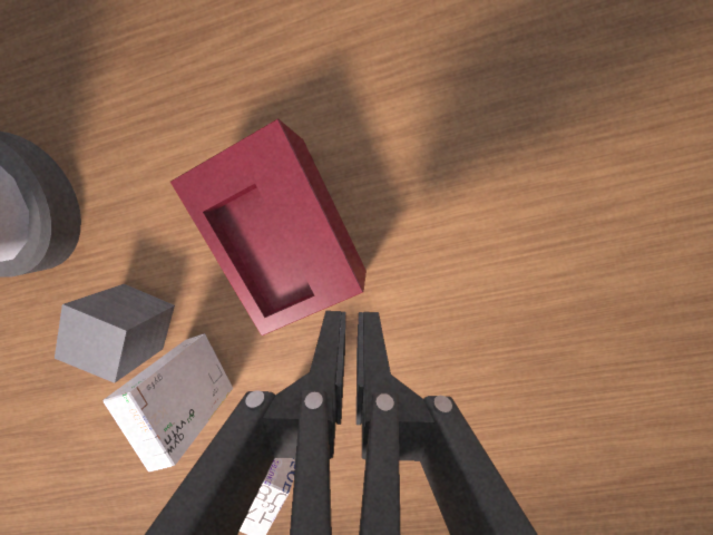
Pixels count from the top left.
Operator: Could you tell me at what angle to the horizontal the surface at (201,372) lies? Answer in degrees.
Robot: 90
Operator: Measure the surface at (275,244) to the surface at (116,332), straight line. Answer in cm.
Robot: 10.7
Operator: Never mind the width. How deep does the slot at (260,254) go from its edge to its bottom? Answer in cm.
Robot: 0.9
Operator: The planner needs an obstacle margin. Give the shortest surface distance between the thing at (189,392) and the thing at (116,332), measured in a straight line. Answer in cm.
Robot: 1.4
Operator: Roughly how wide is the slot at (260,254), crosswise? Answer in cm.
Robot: 3.0
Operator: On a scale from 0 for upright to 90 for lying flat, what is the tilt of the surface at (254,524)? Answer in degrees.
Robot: 90
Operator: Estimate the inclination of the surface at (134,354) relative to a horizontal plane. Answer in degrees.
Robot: 90
